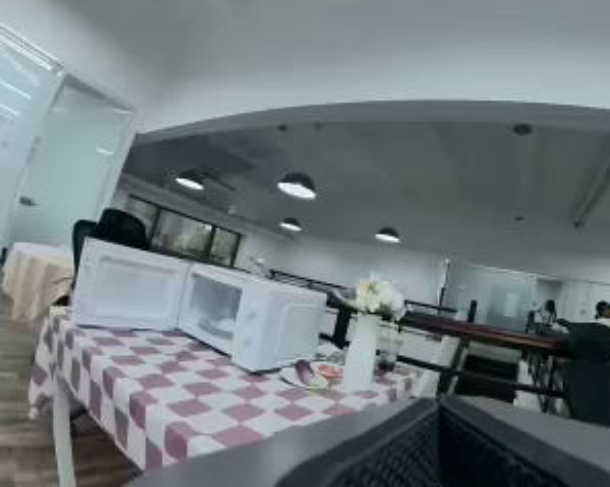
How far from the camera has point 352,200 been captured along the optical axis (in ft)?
21.076

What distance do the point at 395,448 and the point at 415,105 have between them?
1846 millimetres

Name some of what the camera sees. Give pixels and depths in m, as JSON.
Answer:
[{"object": "microwave", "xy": [251, 319], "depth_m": 0.900}]

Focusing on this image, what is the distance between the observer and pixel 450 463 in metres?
0.084

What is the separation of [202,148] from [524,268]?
6.448 metres

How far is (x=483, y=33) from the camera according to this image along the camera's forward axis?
1349 millimetres

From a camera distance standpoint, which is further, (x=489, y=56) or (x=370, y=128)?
(x=370, y=128)

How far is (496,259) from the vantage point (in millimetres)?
5020

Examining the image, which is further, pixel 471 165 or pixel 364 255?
pixel 364 255

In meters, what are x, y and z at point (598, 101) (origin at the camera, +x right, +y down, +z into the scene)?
(1.308, -0.709, 0.922)

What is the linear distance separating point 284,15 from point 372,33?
1.168m

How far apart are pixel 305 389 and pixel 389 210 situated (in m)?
5.779

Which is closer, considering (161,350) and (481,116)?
(161,350)

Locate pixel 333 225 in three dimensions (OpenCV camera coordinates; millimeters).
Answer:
(612, -404, 6887)

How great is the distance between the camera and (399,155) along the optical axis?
4.312 metres

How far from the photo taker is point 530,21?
1.173 m

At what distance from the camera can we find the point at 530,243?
4651 millimetres

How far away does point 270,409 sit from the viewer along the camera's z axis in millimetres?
674
